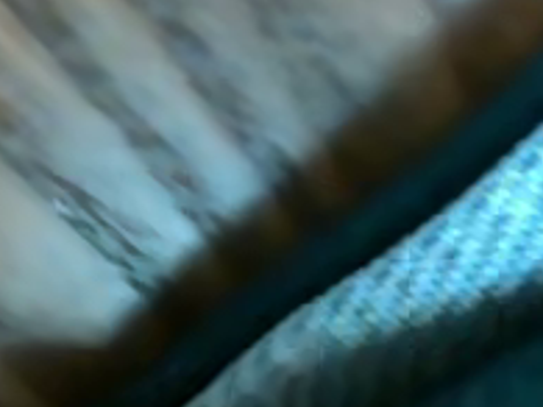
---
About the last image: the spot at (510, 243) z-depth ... 6.6 centimetres
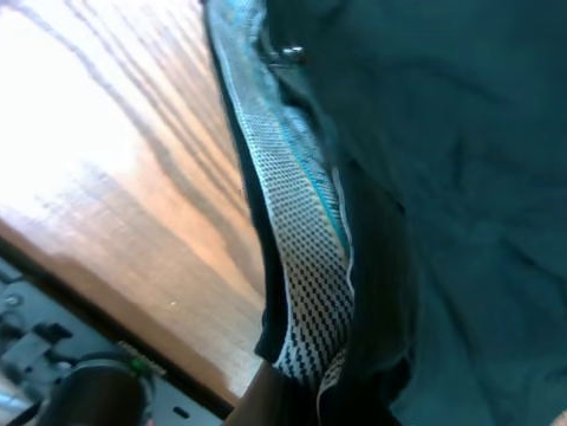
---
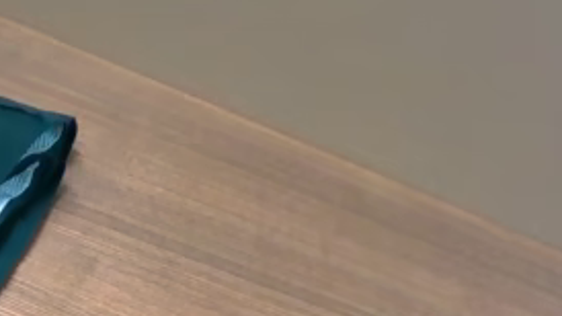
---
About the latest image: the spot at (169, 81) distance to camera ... 62.8 centimetres
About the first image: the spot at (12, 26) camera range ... 4.6 centimetres
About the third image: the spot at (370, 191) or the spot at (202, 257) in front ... the spot at (202, 257)
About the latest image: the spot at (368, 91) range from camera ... 61.4 centimetres
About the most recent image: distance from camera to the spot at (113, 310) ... 34.9 centimetres
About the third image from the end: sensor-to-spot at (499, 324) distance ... 7.2 centimetres
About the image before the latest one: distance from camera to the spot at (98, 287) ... 29.6 centimetres
